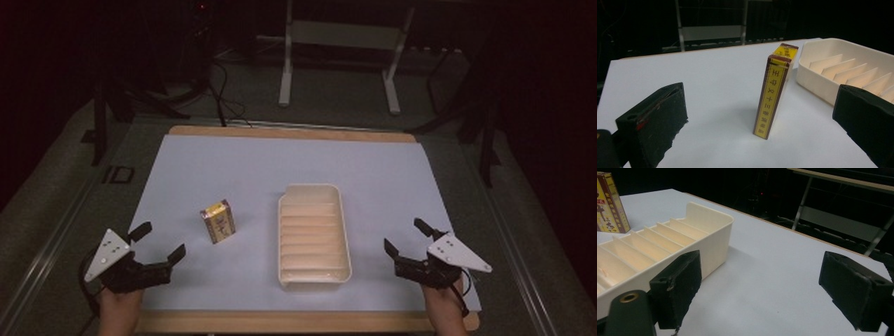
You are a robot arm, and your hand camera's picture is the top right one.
Camera-to-spot at pixel (761, 138) range?
Approximately 8.6 inches.
Nearer to camera: the tray at (822, 82), or the box at (772, 92)?
The box.
Has the spot at pixel (725, 20) got more than 120 inches of space between it and the camera? Answer yes or no.
No.
Quick one: the spot at pixel (734, 149) or the spot at pixel (711, 40), which is farther out from the camera?
The spot at pixel (711, 40).
How far away does the spot at pixel (851, 85) sit from the point where this was shot?
Approximately 10.8 inches.
